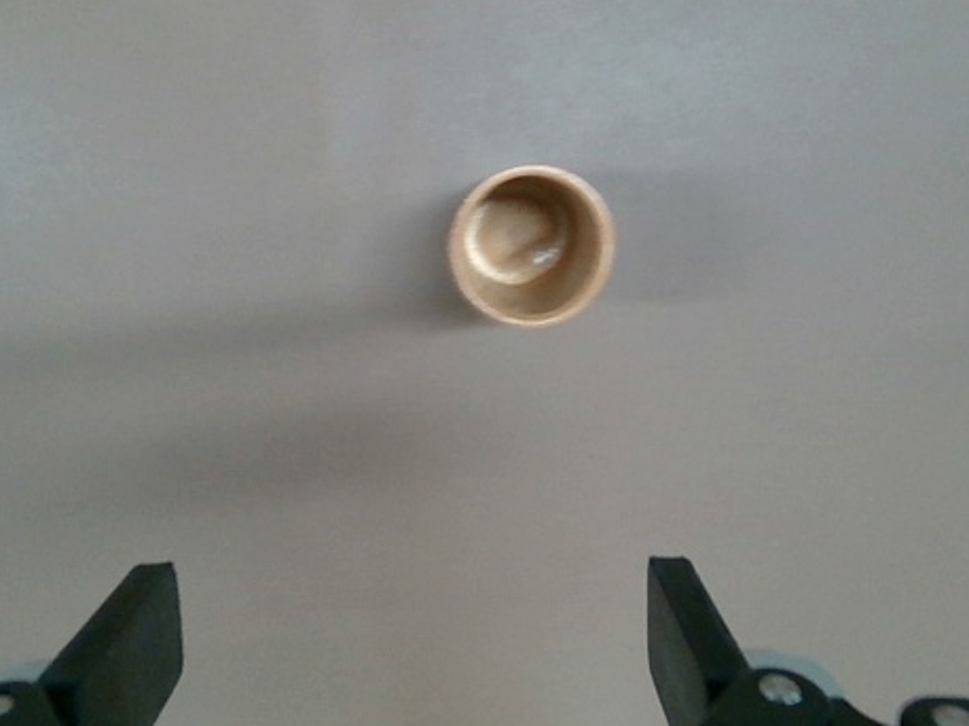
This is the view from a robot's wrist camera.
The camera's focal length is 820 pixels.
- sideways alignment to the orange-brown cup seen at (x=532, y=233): Right 0.05 m
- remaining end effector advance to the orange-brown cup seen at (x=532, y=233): 0.36 m
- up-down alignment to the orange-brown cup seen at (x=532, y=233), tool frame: Up 0.05 m
